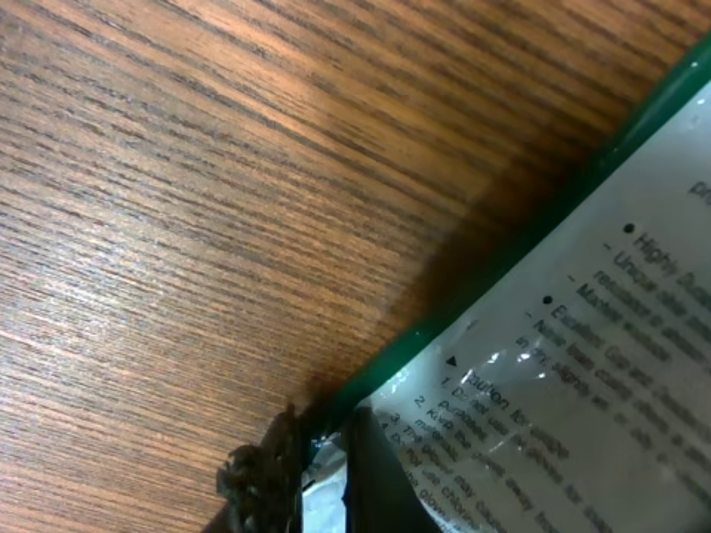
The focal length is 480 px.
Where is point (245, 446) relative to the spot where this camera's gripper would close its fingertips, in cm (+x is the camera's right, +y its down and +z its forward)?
(-1.7, 0.4, 0.6)

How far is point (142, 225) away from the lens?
81 millimetres

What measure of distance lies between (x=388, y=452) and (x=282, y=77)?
0.060m

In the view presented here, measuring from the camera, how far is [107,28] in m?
0.068

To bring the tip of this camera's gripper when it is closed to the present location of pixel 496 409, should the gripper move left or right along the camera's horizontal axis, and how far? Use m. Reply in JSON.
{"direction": "right", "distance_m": 0.036}

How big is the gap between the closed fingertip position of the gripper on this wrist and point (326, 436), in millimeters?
5

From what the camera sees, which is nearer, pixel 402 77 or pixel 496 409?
pixel 402 77

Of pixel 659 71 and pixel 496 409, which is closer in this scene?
pixel 659 71

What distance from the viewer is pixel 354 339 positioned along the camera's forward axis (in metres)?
0.091

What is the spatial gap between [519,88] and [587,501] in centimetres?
8.5

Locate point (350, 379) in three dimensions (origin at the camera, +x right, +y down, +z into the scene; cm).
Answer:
(-0.1, 2.2, 9.5)

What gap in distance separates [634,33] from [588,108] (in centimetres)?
1.2

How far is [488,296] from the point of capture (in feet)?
0.304

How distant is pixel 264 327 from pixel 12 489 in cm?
7.4

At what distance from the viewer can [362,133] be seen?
0.076m

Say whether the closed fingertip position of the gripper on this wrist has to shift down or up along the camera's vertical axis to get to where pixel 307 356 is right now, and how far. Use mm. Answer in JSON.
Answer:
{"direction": "up", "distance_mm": 17}

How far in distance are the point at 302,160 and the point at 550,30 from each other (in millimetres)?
41

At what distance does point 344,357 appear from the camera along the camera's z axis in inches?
3.65

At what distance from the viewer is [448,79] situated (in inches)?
2.89

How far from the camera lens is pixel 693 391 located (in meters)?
0.096

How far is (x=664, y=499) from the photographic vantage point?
10.2 cm

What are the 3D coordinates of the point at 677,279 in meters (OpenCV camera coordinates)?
(0.059, 0.002, 0.090)

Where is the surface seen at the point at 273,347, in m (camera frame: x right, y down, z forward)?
(-0.016, 0.015, 0.091)

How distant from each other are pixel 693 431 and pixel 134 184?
11.5 centimetres

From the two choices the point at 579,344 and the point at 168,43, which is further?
the point at 579,344
